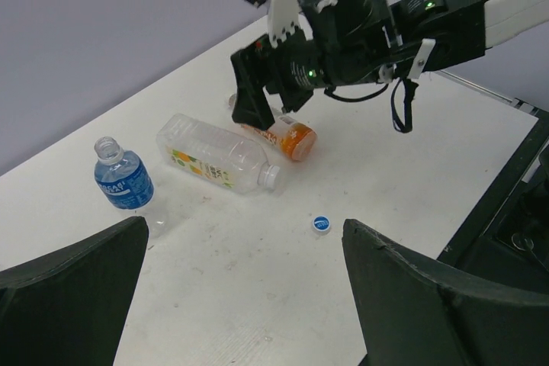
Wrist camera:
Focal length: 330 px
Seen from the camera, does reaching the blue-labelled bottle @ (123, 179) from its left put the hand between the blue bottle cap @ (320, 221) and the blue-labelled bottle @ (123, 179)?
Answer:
No.
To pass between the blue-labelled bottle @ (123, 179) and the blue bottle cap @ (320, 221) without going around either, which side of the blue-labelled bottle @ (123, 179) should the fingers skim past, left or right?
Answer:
Right.
